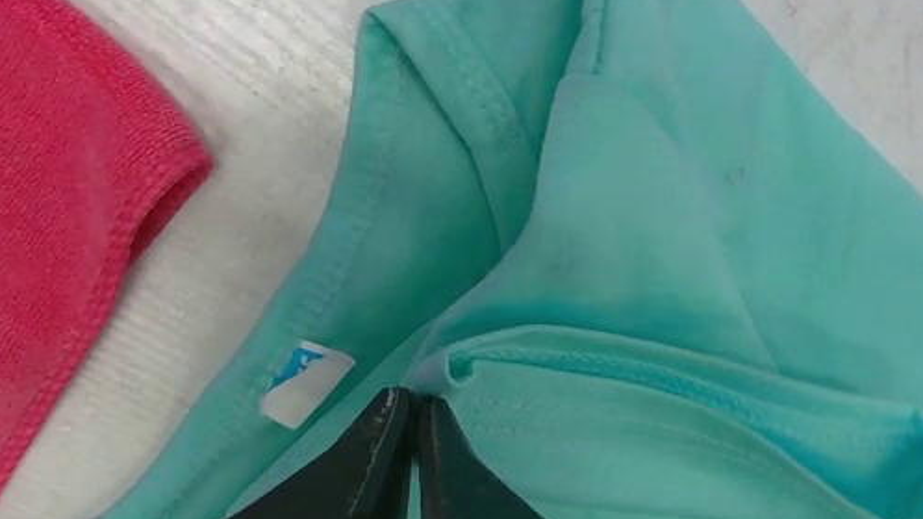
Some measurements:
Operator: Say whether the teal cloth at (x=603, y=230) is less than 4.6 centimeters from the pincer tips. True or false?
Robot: false
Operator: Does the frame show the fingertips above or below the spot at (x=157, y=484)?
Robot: above
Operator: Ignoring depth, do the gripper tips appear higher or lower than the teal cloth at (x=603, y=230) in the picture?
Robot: lower
